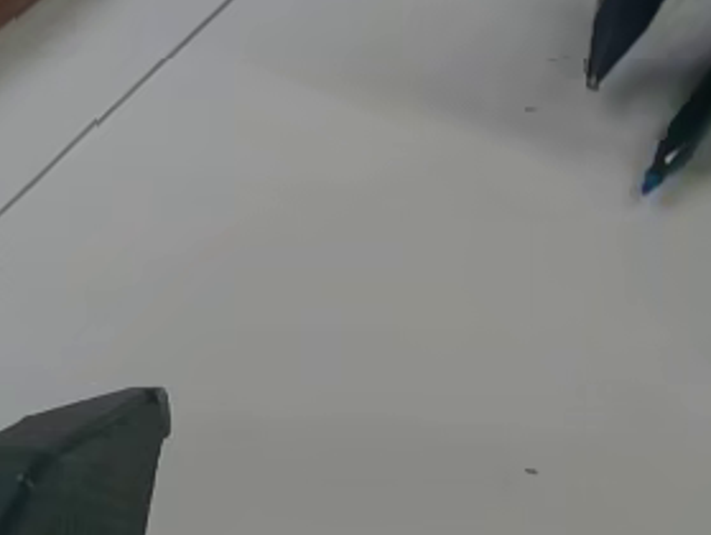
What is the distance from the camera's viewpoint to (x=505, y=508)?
18.1 cm

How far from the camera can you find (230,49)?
29.2cm

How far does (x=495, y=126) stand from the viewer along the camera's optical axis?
26.1 cm

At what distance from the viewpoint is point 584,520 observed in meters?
0.18

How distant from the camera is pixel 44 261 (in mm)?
234

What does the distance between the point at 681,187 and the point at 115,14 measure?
171 mm

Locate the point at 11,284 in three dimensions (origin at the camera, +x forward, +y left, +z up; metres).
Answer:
(0.229, 0.076, -0.004)

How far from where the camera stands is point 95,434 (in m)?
0.09

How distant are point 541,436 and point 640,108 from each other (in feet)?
0.37

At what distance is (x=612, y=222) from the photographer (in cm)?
23.5

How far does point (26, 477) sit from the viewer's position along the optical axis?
74mm

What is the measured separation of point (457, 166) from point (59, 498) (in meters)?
0.19

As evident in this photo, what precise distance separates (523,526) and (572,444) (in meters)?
0.02

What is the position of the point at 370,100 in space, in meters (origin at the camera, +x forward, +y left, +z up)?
(0.272, -0.004, 0.044)

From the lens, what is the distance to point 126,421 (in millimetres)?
93

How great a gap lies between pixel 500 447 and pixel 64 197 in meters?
0.12

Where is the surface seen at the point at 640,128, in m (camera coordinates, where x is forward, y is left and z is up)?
(0.260, -0.074, 0.036)
